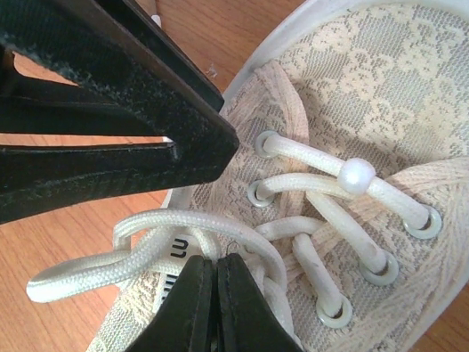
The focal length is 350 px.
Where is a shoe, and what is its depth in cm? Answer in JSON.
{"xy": [368, 87], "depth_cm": 11.2}
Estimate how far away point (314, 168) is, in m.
0.104
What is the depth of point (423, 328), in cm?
8.4
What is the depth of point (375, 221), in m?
0.091
